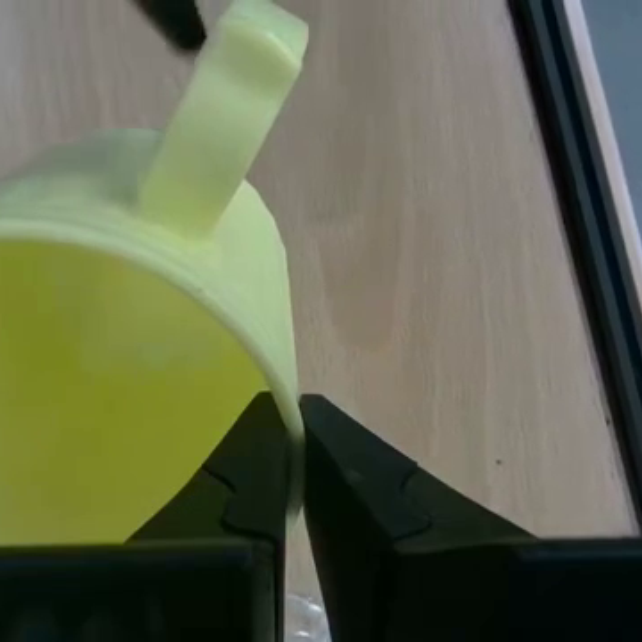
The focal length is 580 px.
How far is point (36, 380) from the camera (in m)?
0.139
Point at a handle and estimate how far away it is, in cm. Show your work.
Pixel: (248, 63)
Edge pixels: (185, 96), (265, 136)
Size in the image = √((265 − 185)² + (136 − 96)²) = 89 px
True size ≈ 1.3 cm
Distance = focal length × true size / size in the image = 580 × 1.3 / 89 = 8.5 cm
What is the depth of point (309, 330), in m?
0.192
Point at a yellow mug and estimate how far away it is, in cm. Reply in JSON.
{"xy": [34, 353], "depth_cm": 13.8}
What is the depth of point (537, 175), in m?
0.191
